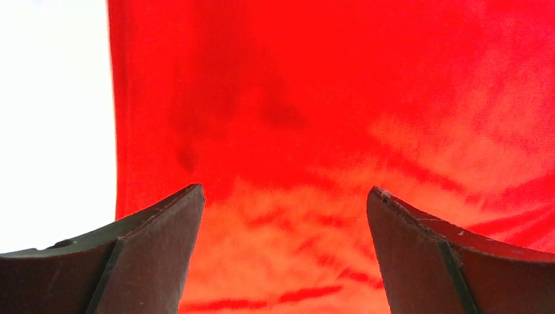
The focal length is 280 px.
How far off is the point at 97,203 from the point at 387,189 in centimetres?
18.8

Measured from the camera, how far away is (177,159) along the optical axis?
15.3 cm

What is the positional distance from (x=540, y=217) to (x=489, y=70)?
0.646 feet

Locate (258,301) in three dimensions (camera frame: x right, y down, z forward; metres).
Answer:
(-0.020, 0.121, 0.236)

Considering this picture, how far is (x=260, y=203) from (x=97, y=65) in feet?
0.378

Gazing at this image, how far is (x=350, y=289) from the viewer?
267 mm

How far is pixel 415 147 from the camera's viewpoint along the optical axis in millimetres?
197

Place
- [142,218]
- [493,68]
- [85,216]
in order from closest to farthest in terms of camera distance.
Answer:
1. [142,218]
2. [85,216]
3. [493,68]

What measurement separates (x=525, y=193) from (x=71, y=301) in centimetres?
33.7

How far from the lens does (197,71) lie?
0.134 meters

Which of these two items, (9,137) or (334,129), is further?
(334,129)

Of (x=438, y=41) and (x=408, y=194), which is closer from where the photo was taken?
(x=438, y=41)

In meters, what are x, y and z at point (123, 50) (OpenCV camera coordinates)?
(-0.069, -0.046, 0.121)

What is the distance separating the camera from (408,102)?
18.0 cm

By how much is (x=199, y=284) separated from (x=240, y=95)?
0.143 meters

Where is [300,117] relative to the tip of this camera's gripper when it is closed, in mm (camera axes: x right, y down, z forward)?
(10, -42, 13)

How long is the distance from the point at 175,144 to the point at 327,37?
0.096 metres

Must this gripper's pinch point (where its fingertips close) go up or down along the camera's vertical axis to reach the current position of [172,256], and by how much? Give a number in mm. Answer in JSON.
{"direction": "down", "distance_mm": 20}

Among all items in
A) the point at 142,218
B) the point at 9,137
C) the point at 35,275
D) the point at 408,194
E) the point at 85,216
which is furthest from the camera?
the point at 408,194

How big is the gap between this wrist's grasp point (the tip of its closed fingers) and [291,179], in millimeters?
35

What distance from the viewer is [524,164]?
24.1cm

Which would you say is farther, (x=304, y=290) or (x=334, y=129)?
(x=304, y=290)

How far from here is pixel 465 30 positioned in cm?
16.6

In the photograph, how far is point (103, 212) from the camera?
0.509 ft

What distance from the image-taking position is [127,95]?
0.426 feet

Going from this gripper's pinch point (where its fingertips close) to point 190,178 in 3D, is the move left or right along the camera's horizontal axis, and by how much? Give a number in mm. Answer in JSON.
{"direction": "left", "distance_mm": 53}

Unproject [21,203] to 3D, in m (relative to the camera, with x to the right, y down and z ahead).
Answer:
(-0.130, 0.023, 0.139)
